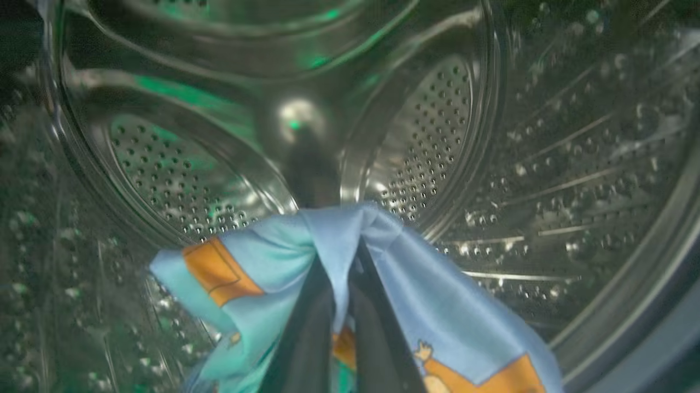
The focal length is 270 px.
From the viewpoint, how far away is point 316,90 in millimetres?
316

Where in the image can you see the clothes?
(262, 262)

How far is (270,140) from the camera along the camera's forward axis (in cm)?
32.6

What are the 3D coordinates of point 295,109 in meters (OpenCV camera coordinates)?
(-0.070, -0.121, 0.320)

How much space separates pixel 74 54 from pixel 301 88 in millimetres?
231

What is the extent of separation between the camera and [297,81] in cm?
30.8

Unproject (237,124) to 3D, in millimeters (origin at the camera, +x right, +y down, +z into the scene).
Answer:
(-139, -103, 318)

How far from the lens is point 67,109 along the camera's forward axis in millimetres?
268

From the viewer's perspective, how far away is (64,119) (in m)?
0.269

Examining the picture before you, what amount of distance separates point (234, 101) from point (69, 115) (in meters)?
0.177

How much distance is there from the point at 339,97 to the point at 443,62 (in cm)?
12.4

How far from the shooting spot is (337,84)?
317mm

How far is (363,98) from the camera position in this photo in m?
0.327

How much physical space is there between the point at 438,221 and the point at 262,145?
0.827 ft

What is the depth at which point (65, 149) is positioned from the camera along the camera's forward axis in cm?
26.8
